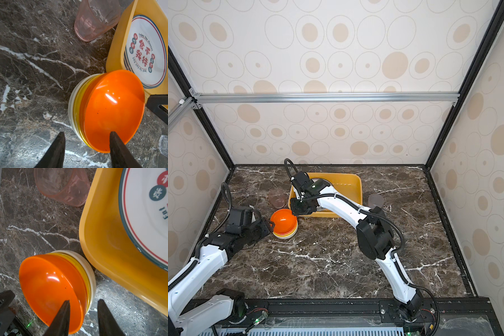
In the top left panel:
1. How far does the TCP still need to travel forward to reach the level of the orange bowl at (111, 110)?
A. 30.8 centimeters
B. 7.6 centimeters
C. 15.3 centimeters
B. 7.6 centimeters
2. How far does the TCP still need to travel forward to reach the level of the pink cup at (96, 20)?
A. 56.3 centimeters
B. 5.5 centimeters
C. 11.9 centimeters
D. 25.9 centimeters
C. 11.9 centimeters
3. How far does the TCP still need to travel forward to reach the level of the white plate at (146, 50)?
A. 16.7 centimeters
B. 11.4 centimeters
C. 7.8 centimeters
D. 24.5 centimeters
D. 24.5 centimeters
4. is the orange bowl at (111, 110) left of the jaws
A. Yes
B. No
B. No
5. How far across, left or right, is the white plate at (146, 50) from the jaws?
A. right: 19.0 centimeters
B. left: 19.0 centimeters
A. right: 19.0 centimeters
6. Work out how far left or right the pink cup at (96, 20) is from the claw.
Right: 1.8 centimeters
